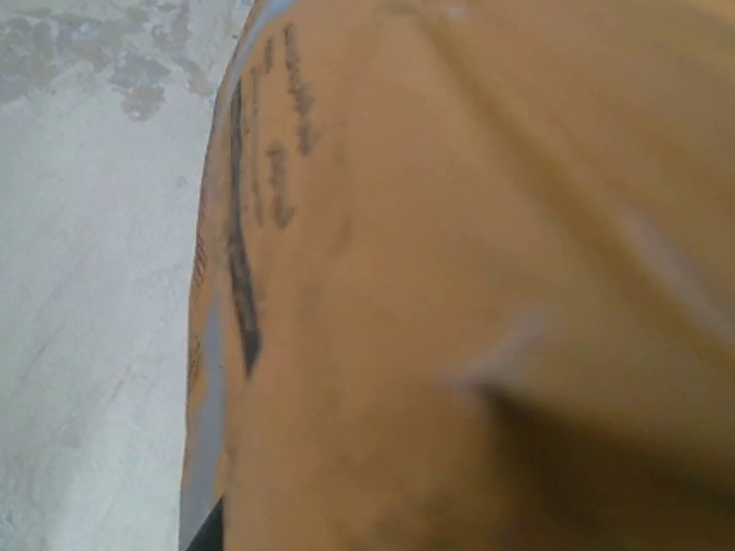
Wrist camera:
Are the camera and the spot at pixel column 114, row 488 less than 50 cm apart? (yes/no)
Yes.
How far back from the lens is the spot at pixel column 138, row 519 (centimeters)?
The distance from the camera to the spot at pixel column 138, row 519 comes out to 30.6 cm.
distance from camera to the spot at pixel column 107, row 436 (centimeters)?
From the viewpoint of this photo, the spot at pixel column 107, row 436 is 32.0 cm away.
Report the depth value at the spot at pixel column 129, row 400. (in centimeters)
From where the picture was taken, the spot at pixel column 129, row 400 is about 33.3 cm away.
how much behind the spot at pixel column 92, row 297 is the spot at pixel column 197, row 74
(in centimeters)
The distance from the camera to the spot at pixel column 197, row 74 exceeds that to the spot at pixel column 92, row 297 by 11.5 cm.
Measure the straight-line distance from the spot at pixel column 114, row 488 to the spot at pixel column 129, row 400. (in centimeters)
The distance from the spot at pixel column 114, row 488 to the spot at pixel column 129, row 400 is 4.5 cm.
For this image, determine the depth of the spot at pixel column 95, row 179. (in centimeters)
The depth of the spot at pixel column 95, row 179 is 39.3 cm.
